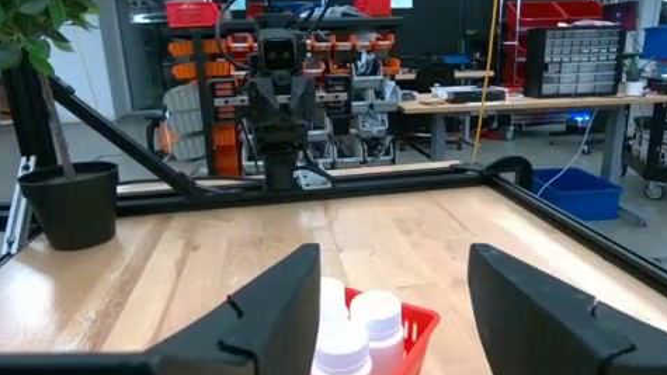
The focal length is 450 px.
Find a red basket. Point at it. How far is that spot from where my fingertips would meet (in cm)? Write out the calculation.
Where the fingertips would meet: pixel (391, 260), depth ≈ 10.9 cm
Red basket: pixel (372, 0), depth ≈ 222.2 cm
Forward = object depth − fingertip depth = 222.2 − 10.9 = 211.3 cm
Right of the fingertips ≈ 11.3 cm
Down from the fingertips ≈ -91.8 cm
Straight-line distance = √(forward² + right² + down²) = √(211.3² + 11.3² + (-91.8)²) = 230.7 cm
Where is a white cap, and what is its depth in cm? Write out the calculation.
Location: (377, 306)
Edges: (350, 315), (400, 315)
Span in pixels = 400 − 350 = 50 px
Physical span ≈ 3.5 cm
Distance = focal length × physical span / span in pixels = 450 × 3.5 / 50 = 31.5 cm
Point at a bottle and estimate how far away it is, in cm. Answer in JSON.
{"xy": [341, 363], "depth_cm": 27.2}
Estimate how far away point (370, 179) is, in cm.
80.4
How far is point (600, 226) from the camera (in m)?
2.640
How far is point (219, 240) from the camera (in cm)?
60.8
